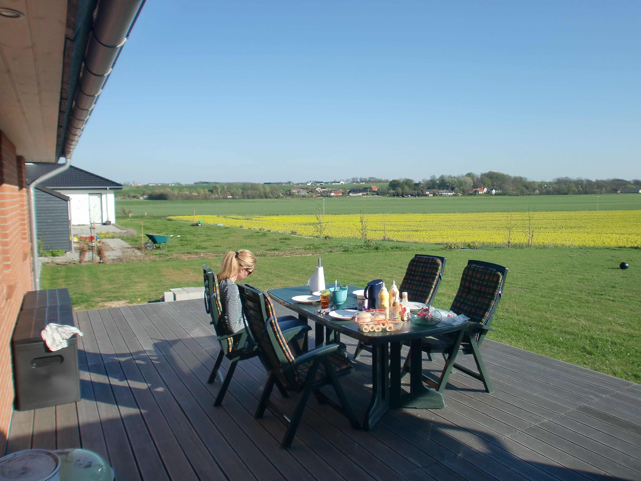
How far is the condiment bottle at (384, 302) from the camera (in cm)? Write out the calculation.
Opposite edges: (383, 282), (387, 318)
Real size ≈ 27.3 cm
Size in the image = √((387 − 383)² + (318 − 282)²) = 36 px
Focal length ≈ 480 px
Depth = focal length × real size / size in the image = 480 × 27.3 / 36 = 364.0 cm
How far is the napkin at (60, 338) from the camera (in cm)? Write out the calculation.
Opposite edges: (48, 348), (77, 327)
Real size ≈ 28.9 cm
Size in the image = √((77 − 48)² + (348 − 327)²) = 36 px
Depth = focal length × real size / size in the image = 480 × 28.9 / 36 = 385.3 cm
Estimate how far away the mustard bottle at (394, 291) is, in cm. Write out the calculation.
Opposite edges: (393, 280), (393, 305)
Real size ≈ 19.2 cm
Size in the image = 305 − 280 = 25 px
Depth = focal length × real size / size in the image = 480 × 19.2 / 25 = 368.6 cm
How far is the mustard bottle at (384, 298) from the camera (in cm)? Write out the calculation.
Opposite edges: (384, 282), (387, 318)
Real size ≈ 27.2 cm
Size in the image = √((387 − 384)² + (318 − 282)²) = 36 px
Depth = focal length × real size / size in the image = 480 × 27.2 / 36 = 362.7 cm
